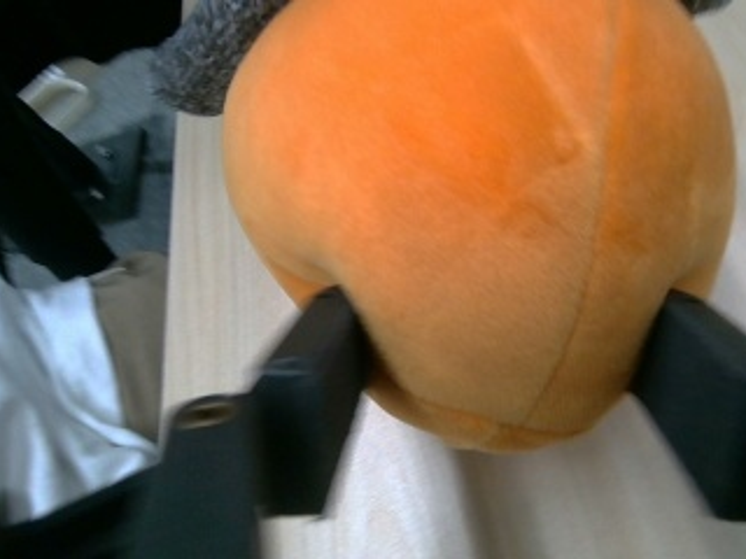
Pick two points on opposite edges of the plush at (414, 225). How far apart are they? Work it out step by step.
Real size ≈ 8.9 cm
Edges: (243, 225), (730, 225)
Apparent size = 730 − 243 = 487 px
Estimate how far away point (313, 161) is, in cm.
7.6
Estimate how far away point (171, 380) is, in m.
0.180
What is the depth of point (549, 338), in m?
0.076
